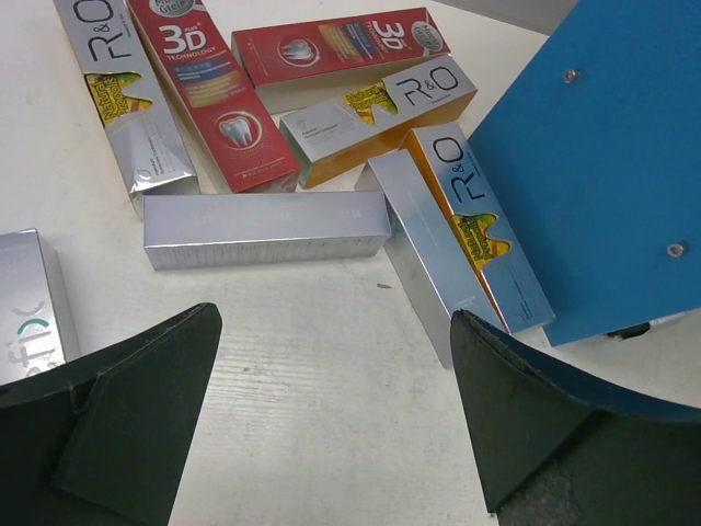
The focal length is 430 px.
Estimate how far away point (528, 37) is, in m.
0.503
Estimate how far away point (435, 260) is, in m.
0.316
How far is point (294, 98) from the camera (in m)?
0.365
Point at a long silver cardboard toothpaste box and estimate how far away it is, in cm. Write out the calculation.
Pixel: (227, 229)
Opposite edges: (144, 233), (389, 226)
Size in the image = √((389 - 144)² + (233 - 226)²) = 245 px
True size ≈ 16.6 cm
Depth = focal length × true size / size in the image = 430 × 16.6 / 245 = 29.1 cm
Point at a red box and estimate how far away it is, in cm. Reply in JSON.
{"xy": [183, 43], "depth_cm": 33.7}
